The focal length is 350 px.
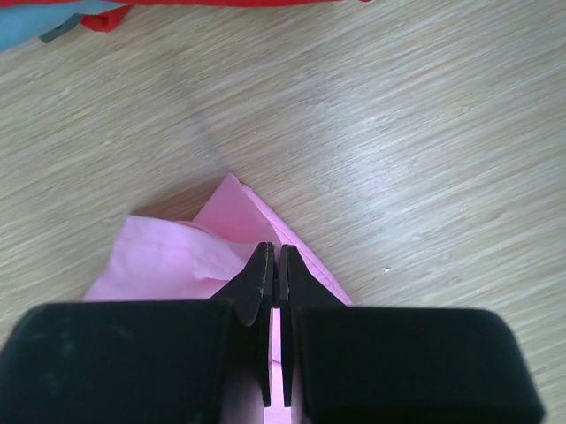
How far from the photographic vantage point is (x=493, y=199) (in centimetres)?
26.9

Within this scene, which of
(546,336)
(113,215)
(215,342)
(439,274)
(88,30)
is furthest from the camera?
(546,336)

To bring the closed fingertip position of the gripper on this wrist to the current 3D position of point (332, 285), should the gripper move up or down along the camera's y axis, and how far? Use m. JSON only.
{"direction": "down", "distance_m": 0.040}

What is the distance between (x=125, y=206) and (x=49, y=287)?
0.303 ft

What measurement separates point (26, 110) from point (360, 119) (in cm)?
23.2

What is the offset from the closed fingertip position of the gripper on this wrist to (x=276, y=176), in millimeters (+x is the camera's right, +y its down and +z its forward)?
(-3, -44, 106)

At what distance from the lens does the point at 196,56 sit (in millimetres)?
232

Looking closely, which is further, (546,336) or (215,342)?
(546,336)

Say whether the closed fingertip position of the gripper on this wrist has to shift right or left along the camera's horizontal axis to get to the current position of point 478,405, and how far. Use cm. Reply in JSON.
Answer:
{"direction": "right", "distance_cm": 1.9}

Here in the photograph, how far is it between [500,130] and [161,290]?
0.920ft

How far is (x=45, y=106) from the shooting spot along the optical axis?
0.768 ft

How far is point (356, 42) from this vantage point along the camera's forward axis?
0.235 meters

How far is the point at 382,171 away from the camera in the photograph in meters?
0.259

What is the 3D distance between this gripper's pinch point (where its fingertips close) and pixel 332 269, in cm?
13.8

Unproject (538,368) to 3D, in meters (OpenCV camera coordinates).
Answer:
(0.023, 0.014, 0.031)

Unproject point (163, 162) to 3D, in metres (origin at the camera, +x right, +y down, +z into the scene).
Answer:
(-0.087, -0.035, 0.248)

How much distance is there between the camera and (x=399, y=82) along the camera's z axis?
0.798 feet

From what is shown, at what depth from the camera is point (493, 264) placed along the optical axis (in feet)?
0.933

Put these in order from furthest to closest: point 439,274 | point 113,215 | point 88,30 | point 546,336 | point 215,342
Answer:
point 546,336 → point 439,274 → point 113,215 → point 88,30 → point 215,342

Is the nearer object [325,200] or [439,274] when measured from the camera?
[325,200]

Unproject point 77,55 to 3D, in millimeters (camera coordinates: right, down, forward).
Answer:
(-137, -104, 227)

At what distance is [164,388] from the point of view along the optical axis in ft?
0.106

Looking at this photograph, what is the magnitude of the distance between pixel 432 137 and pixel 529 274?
0.149 meters

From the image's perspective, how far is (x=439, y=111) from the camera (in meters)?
0.250

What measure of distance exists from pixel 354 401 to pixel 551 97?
0.307 meters

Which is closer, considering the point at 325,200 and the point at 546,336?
the point at 325,200

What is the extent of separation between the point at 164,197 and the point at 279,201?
0.276 feet
